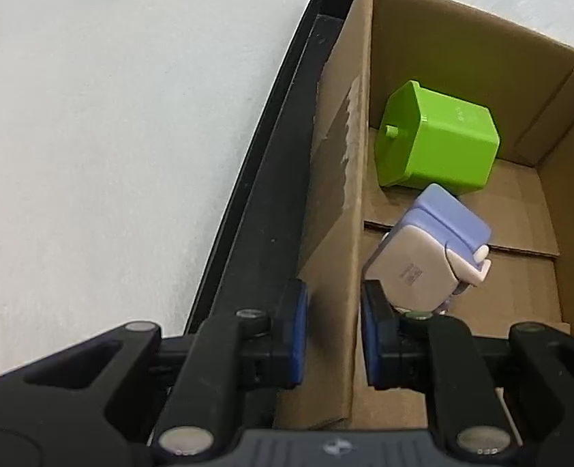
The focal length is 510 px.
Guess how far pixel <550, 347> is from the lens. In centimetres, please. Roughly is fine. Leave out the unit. 8
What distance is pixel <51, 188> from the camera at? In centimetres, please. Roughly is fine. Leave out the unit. 25
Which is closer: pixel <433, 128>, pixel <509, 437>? pixel <509, 437>
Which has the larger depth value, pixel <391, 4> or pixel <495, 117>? pixel <495, 117>
